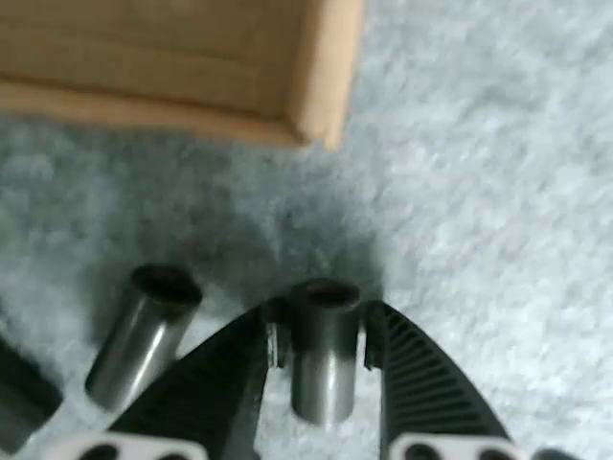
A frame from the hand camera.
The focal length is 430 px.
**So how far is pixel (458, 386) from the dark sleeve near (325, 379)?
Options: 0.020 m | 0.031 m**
0.031 m

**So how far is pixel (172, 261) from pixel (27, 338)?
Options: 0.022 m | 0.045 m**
0.045 m

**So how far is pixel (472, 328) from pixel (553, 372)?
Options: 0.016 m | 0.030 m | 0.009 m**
0.030 m

